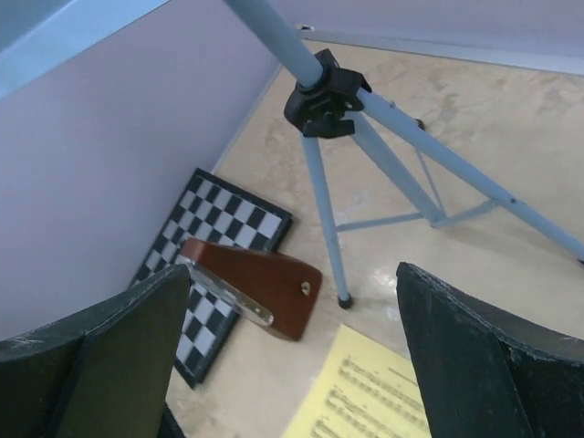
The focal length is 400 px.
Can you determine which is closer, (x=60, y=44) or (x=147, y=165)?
(x=60, y=44)

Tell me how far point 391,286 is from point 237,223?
30.2 cm

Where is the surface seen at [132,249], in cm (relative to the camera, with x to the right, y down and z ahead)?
(-33.5, 6.4, 83.2)

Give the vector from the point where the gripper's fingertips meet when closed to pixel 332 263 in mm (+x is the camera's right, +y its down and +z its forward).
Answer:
(47, 22, 297)

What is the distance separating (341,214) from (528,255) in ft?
0.830

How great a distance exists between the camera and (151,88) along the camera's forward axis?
0.733m

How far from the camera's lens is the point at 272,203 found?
26.06 inches

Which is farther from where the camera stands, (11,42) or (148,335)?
(11,42)

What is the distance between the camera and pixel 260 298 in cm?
49.3

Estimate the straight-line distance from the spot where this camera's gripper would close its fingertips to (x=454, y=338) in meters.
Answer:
0.066

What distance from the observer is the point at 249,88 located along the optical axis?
2.801 ft

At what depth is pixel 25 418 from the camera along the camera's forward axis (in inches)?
2.32

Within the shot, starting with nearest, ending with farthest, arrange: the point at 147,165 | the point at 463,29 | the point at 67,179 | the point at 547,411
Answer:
the point at 547,411 → the point at 463,29 → the point at 67,179 → the point at 147,165

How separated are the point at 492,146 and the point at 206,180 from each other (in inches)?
20.60

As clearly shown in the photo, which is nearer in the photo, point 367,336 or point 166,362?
point 166,362

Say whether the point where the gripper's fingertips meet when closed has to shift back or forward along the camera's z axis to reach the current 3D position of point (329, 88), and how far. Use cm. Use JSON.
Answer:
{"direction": "forward", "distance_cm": 11.5}

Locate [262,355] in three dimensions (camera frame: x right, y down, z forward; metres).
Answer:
(-0.044, 0.202, 0.583)

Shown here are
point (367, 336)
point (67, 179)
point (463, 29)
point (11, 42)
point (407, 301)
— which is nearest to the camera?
point (407, 301)

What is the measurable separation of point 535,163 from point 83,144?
0.698m

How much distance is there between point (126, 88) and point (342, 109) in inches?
22.23

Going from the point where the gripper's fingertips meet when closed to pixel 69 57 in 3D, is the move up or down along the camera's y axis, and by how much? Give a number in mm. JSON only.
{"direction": "up", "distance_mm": 106}

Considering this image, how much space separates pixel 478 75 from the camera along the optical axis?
0.545 m

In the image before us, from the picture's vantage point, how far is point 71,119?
67.2 centimetres

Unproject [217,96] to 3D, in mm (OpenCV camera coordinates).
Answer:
(-153, -252, 817)

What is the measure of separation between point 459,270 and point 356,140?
0.235 meters

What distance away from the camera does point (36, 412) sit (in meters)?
0.061

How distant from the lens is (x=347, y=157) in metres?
0.629
